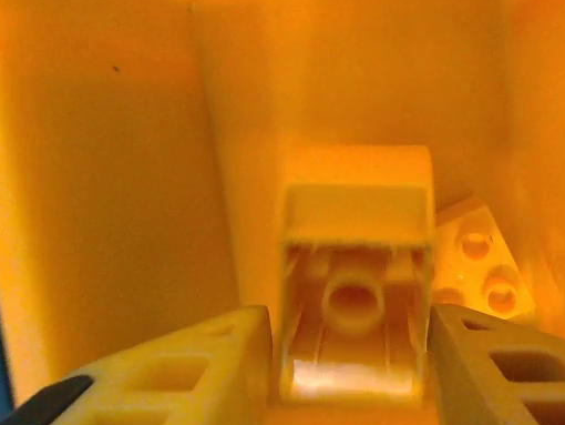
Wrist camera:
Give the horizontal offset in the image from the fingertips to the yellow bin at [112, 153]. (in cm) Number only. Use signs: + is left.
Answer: 5.5
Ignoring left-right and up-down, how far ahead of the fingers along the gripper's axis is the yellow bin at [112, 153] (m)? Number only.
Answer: 0.024
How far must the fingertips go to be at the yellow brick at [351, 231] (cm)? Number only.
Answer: 2.8
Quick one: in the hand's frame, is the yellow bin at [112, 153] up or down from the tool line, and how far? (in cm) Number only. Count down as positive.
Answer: -3.0
